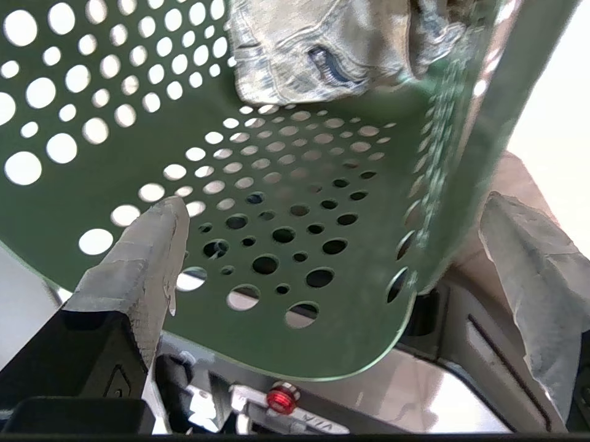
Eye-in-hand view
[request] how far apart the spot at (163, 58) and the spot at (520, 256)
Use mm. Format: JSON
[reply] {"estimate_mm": 321}
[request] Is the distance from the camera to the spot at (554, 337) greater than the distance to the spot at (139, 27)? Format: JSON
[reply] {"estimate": false}
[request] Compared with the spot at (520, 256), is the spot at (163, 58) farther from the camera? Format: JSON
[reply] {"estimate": true}
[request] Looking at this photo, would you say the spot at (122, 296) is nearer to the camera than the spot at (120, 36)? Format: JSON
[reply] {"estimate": true}
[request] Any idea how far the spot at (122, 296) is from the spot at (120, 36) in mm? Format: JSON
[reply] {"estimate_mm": 274}
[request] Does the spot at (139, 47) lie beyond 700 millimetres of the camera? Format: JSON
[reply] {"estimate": false}
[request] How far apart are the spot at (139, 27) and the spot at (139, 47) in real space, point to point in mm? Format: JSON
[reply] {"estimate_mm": 14}
